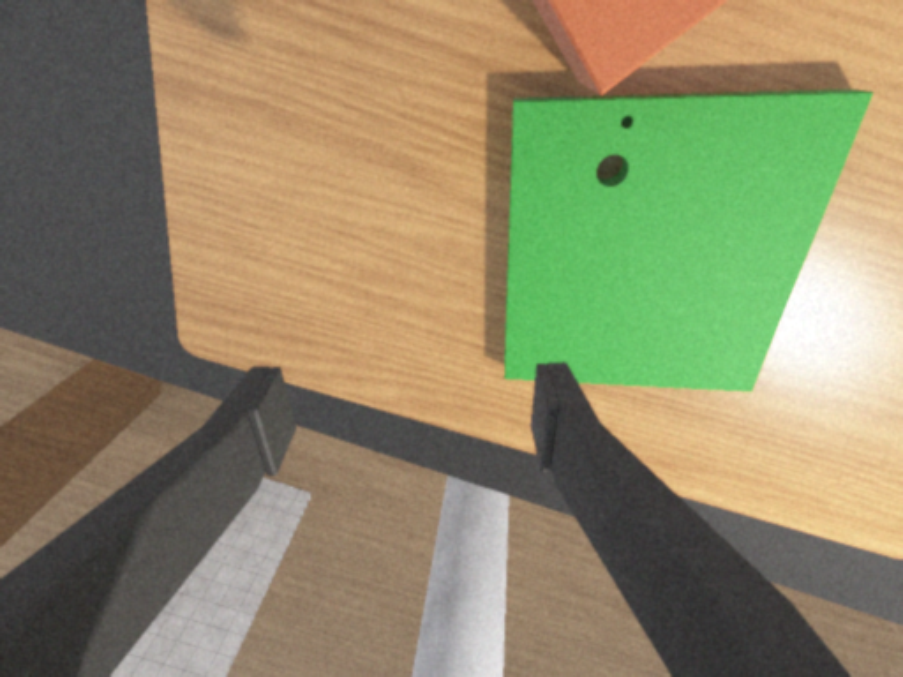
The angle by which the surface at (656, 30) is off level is 0°.
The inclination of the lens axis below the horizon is 57°.
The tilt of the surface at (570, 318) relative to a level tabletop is 0°.
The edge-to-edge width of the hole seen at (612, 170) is 1.1 centimetres.
